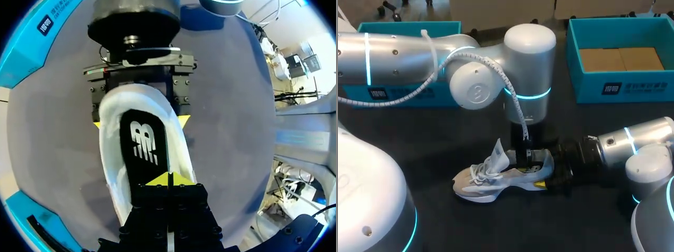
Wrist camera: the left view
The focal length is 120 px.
Camera distance of the black logo insole at x=143, y=144? Use mm. Return JSON.
Answer:
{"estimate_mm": 147}
what is distance of pixel x=123, y=74 to the camera
Use mm. Return JSON.
Answer:
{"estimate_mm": 177}
Say which is more distant from the camera: pixel x=94, y=96 or pixel x=149, y=100. Return JSON.
Answer:
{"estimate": "pixel x=94, y=96"}
Please report the distance between the lens and pixel x=93, y=170. Use mm. Return JSON.
Answer:
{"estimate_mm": 170}
Give me the direct distance from the black logo insole at x=143, y=144 to pixel x=260, y=61. Use mm. Return JSON.
Answer:
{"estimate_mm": 377}
How far apart, point to point, are pixel x=191, y=115 and pixel x=123, y=74? Use mm. Return JSON.
Answer:
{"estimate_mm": 136}
How far does pixel x=191, y=115 lie from the point of view of this shot? Use mm. Return JSON.
Answer:
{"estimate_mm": 196}
